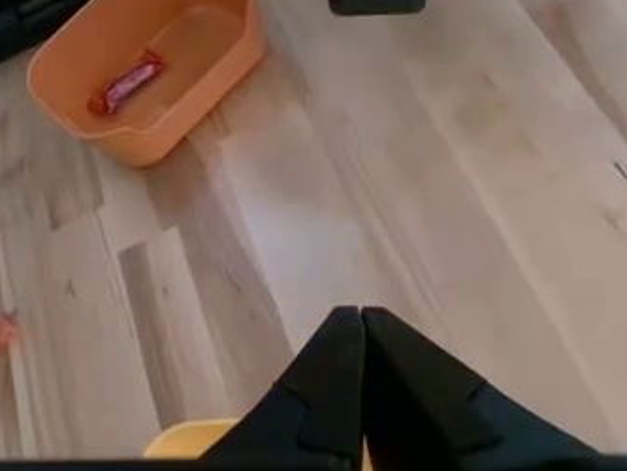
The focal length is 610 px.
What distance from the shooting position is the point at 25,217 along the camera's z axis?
0.431 m

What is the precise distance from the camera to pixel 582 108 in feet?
1.185

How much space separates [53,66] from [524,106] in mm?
312

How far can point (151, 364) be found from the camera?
36.5cm

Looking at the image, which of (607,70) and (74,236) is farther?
(74,236)

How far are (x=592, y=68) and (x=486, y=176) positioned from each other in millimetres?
95

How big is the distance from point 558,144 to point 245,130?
7.79 inches

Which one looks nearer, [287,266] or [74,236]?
[287,266]

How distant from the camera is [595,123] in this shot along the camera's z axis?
14.00 inches

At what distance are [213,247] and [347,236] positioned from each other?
8.6 centimetres

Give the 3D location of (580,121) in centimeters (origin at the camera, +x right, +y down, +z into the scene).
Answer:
(15.7, -6.7, 35.9)

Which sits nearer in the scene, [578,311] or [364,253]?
[578,311]

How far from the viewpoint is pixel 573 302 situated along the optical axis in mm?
321

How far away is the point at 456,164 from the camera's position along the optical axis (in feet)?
1.206

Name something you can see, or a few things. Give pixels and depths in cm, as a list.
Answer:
- orange bin (157, 48): 45.7 cm
- red candy (128, 81): 44.5 cm

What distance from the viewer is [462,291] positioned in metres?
0.338

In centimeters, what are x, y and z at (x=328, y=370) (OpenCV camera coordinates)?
(0.2, 1.7, 7.8)

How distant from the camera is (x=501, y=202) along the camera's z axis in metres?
0.351
